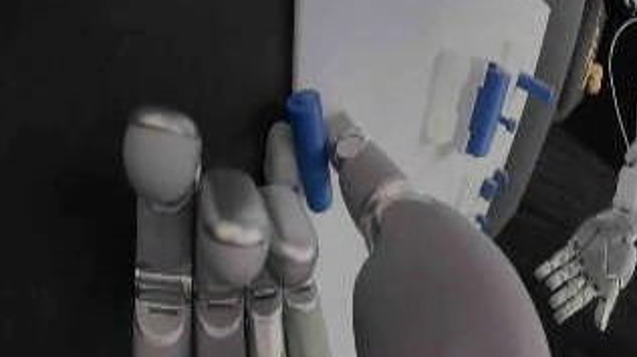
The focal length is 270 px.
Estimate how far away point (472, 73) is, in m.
0.17
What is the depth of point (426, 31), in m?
0.14
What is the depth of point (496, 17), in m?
0.18
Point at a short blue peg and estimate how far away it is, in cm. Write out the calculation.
Pixel: (311, 148)
Edge pixels: (299, 92), (326, 210)
Size in pixels = √((326 − 299)² + (210 − 92)²) = 121 px
True size ≈ 5.3 cm
Distance from the camera = focal length × true size ÷ size in pixels = 270 × 5.3 ÷ 121 = 11.8 cm
